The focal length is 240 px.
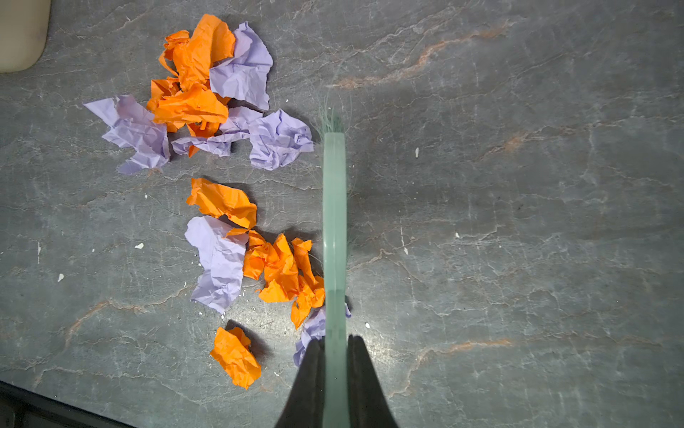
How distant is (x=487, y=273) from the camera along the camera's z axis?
218 millimetres

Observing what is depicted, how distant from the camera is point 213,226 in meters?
0.242

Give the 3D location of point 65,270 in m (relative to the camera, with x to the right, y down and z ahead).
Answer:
(-0.328, 0.065, 0.292)

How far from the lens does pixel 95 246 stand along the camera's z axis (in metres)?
0.286

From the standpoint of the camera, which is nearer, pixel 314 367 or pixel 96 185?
pixel 314 367

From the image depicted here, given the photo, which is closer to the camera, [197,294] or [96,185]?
[197,294]

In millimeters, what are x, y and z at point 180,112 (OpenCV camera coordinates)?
(-160, -98, 248)

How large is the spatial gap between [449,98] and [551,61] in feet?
0.298

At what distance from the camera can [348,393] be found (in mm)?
75

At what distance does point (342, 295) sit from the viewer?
3.94 inches

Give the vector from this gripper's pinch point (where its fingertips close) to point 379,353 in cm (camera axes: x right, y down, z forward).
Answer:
(4.5, 7.6, 13.6)

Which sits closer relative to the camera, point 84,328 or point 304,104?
point 304,104

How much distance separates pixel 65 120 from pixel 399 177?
16.27 inches

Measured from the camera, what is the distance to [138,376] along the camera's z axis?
0.889 feet

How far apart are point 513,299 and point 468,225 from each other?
7.2 centimetres

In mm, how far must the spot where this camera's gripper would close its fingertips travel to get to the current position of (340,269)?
29

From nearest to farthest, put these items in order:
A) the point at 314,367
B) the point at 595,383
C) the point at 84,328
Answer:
the point at 314,367, the point at 595,383, the point at 84,328

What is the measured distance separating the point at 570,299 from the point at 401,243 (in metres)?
0.149

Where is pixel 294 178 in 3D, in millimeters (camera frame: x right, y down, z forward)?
(-41, -34, 250)

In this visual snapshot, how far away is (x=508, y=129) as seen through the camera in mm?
219

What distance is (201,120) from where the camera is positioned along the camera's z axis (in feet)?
0.795

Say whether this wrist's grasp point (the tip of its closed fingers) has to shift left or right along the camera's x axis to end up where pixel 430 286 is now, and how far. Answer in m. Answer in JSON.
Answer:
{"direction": "right", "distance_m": 0.091}

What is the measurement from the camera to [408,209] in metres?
0.230

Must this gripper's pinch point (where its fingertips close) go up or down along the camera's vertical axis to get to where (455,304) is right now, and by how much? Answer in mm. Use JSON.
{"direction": "down", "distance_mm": 29}

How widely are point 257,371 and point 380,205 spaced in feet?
0.633

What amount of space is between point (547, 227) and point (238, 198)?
29.6 centimetres

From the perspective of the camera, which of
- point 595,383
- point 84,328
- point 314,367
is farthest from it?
point 84,328
